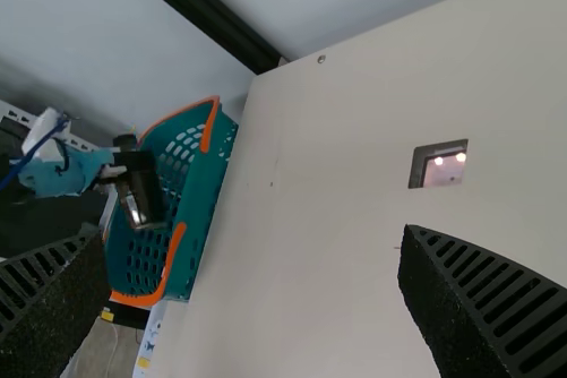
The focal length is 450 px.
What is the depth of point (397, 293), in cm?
46.1
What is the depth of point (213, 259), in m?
0.712
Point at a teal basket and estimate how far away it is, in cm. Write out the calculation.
Pixel: (151, 264)
Endpoints: (136, 306), (194, 104)
Size in the image = √((194 - 136)² + (306 - 104)²) = 210 px
Physical size ≈ 39.5 cm
Depth = focal length × physical size / size in the image = 450 × 39.5 / 210 = 84.6 cm
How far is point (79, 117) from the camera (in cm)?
133.9
